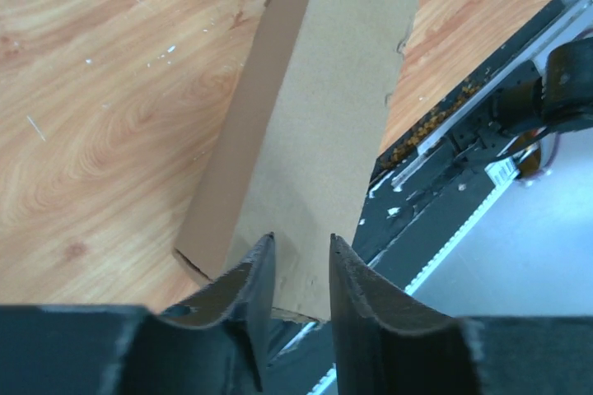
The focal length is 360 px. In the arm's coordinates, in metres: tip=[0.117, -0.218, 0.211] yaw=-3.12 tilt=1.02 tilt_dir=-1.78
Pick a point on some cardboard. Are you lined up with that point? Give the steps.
Cardboard: pixel (285, 181)
Going straight down, the gripper lands at: (285, 240)
Offset right in the image ~ 0.000 m
Offset up in the image ~ 0.028 m
Image right, in the arm's axes = (cos(yaw), sin(yaw)) = (cos(-3.12), sin(-3.12)) = (-1.000, -0.022)
Image up, in the arm's axes = (-sin(yaw), cos(yaw)) = (0.022, -1.000)
Move = offset right * image right + offset up * image up = 0.000 * (-1.000, -0.022) + 0.028 * (0.022, -1.000) = (0.001, -0.028) m
Target = tip + move = (0.117, -0.218) + (0.001, -0.028) = (0.118, -0.246) m
Distance to move = sqrt(0.001**2 + (-0.028)**2) = 0.028 m
Lined up (within 0.02 m)? 0.028 >= 0.02, so no
